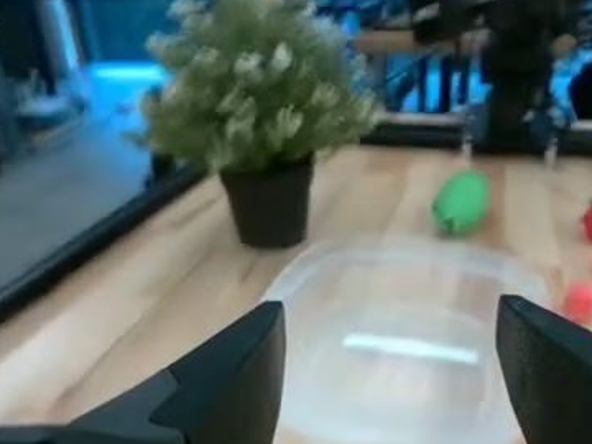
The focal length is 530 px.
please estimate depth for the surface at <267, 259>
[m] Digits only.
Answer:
0.476
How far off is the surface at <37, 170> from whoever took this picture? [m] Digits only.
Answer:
3.710
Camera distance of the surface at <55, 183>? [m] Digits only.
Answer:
3.444
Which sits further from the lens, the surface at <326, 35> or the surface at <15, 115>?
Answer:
surface at <15, 115>
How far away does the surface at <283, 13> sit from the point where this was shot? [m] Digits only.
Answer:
0.405
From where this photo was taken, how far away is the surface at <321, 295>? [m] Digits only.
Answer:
0.413
